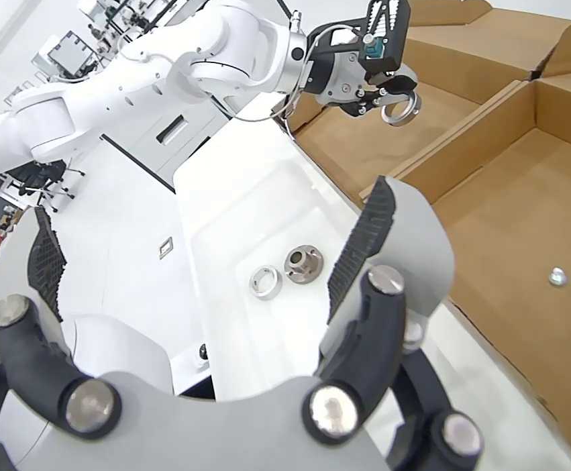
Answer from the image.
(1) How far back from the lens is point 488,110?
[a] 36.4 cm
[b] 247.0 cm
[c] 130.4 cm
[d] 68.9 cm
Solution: [a]
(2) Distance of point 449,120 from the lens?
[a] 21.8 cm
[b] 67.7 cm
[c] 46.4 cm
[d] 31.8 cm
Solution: [c]
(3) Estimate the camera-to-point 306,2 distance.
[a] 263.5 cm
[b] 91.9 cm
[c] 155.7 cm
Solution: [a]
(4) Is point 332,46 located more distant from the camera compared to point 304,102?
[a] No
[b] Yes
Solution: [a]
